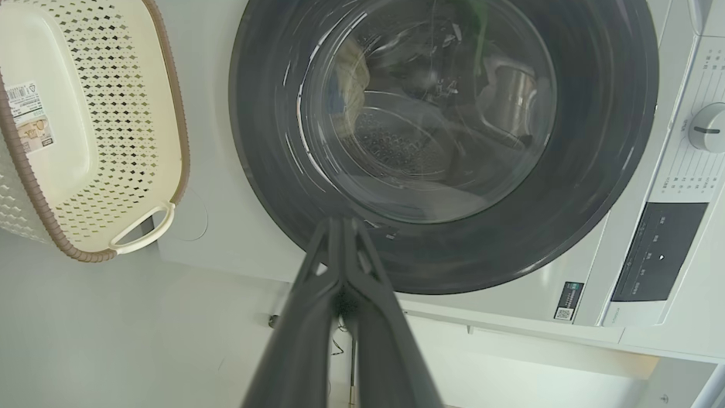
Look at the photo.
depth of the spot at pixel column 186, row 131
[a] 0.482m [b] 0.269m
a
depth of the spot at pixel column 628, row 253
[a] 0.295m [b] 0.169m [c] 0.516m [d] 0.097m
c
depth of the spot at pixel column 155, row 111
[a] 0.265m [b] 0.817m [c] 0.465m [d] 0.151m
c
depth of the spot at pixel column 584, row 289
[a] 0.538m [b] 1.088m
a
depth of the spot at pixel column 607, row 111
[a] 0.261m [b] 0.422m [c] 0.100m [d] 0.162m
b
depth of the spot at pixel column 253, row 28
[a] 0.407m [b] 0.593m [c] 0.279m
a
